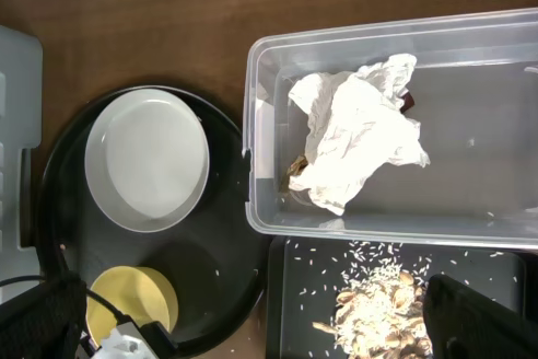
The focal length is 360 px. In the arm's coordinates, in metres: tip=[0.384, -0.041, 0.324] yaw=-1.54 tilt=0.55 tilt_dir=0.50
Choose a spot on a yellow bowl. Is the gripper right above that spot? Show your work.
Yellow bowl: pixel (136, 288)
Going straight down, the gripper lands at: (328, 209)
Offset right in the image ≈ -0.255 m
Offset up in the image ≈ -0.114 m
Image right, in the arm's axes = (cos(yaw), sin(yaw)) = (cos(-1.54), sin(-1.54)) = (0.031, -1.000)
Image up, in the arm's axes = (-sin(yaw), cos(yaw)) = (1.000, 0.031)
Move = offset right × image right + offset up × image up = -0.255 × (0.031, -1.000) + (-0.114) × (1.000, 0.031) = (-0.122, 0.251) m
New position = tip + move = (0.384, -0.041) + (-0.122, 0.251) = (0.262, 0.210) m
Distance to move = √((-0.122)² + 0.251²) = 0.279 m
Lined up (within 0.02 m)? 0.279 ≥ 0.02, so no
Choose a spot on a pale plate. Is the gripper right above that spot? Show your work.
Pale plate: pixel (148, 155)
Going straight down, the gripper lands at: (328, 209)
Offset right in the image ≈ -0.242 m
Offset up in the image ≈ 0.063 m
Image right, in the arm's axes = (cos(yaw), sin(yaw)) = (cos(-1.54), sin(-1.54)) = (0.031, -1.000)
Image up, in the arm's axes = (-sin(yaw), cos(yaw)) = (1.000, 0.031)
Move = offset right × image right + offset up × image up = -0.242 × (0.031, -1.000) + 0.063 × (1.000, 0.031) = (0.055, 0.244) m
New position = tip + move = (0.384, -0.041) + (0.055, 0.244) = (0.439, 0.203) m
Distance to move = √(0.055² + 0.244²) = 0.250 m
Lined up (within 0.02 m)? 0.250 ≥ 0.02, so no
